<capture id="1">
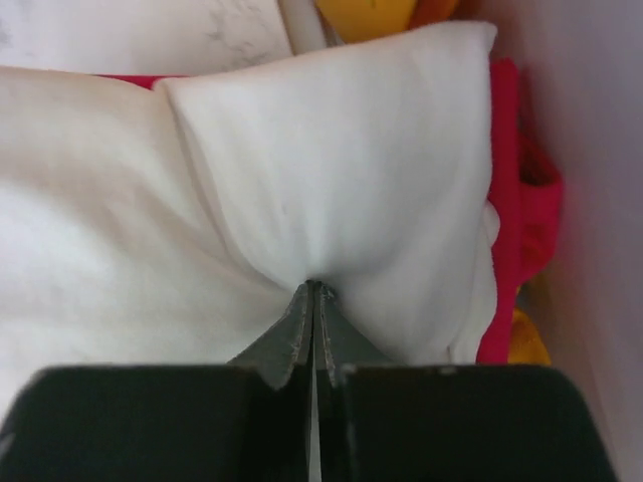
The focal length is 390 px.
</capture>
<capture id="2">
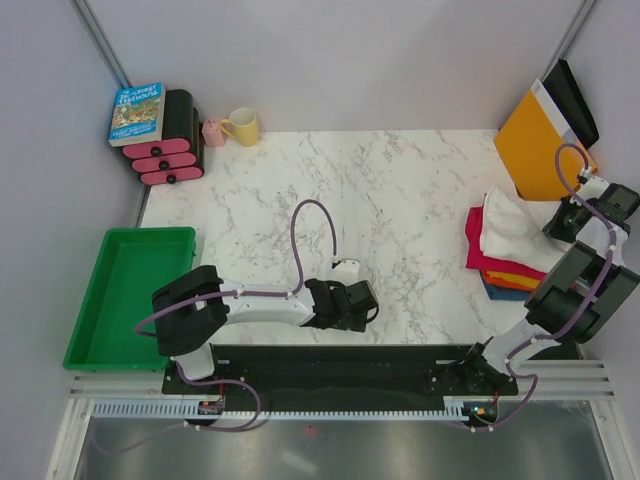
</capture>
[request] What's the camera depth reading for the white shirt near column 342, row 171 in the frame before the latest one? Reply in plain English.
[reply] The distance from the camera to the white shirt near column 342, row 171 in the frame before the latest one is 13.7 cm.
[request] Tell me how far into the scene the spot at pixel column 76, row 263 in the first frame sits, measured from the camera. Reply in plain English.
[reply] The depth of the spot at pixel column 76, row 263 in the first frame is 14.9 cm.
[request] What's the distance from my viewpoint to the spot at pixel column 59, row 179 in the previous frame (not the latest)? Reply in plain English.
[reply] The distance between the lens and the spot at pixel column 59, row 179 in the previous frame (not the latest) is 15.0 cm.
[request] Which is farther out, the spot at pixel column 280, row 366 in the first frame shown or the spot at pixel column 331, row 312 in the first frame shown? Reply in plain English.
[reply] Between the spot at pixel column 280, row 366 in the first frame shown and the spot at pixel column 331, row 312 in the first frame shown, the more distant from the lens is the spot at pixel column 331, row 312 in the first frame shown.
